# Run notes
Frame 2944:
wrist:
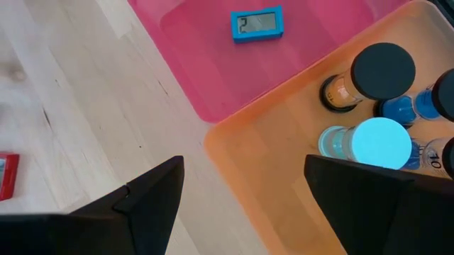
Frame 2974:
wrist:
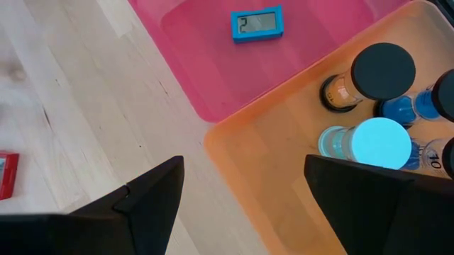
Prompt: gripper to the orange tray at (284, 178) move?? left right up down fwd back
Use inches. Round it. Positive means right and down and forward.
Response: [2, 4, 6]

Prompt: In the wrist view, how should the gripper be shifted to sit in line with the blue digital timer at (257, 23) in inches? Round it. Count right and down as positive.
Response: [1, -3]

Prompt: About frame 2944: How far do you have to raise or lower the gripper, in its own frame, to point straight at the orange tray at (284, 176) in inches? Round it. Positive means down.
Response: 4

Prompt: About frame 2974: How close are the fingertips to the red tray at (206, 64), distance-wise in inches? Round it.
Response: 9

